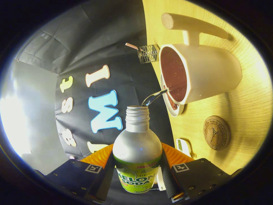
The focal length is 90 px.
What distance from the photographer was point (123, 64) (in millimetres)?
717

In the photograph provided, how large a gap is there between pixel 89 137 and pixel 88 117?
189 mm

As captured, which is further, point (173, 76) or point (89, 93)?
point (89, 93)

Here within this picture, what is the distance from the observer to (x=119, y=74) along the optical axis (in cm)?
70.4

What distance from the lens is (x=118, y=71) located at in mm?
712

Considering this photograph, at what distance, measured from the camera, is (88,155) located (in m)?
0.640

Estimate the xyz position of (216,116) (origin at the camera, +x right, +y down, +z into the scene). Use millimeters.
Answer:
(145, 27, 120)

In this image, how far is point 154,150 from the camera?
0.293 feet

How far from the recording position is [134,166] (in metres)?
0.080

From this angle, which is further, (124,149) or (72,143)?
(72,143)

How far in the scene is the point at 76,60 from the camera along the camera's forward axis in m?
0.775

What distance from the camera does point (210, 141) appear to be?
5.35 inches

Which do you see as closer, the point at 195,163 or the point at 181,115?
the point at 195,163

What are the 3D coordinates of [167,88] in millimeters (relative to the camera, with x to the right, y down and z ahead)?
(42, -23, 123)

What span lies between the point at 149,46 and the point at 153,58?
7.3 centimetres

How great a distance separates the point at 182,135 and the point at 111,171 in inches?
11.99

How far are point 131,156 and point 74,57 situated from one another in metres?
1.117
